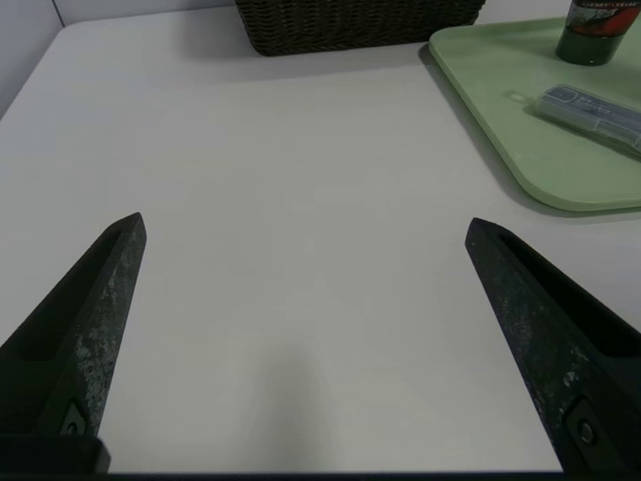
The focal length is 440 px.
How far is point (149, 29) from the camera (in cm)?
54.1
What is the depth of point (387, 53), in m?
0.447
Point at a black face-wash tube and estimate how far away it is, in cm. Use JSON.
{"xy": [602, 17], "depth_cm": 36.5}
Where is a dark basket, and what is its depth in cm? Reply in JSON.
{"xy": [293, 23], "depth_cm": 42.4}
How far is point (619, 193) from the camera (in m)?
0.281
